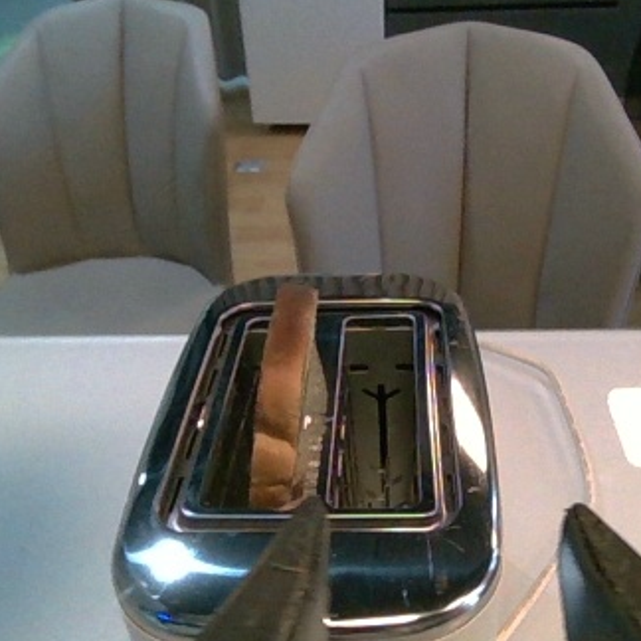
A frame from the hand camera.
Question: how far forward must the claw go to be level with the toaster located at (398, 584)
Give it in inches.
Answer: 4.9in.

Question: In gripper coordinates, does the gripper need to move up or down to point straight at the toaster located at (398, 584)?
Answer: Down.

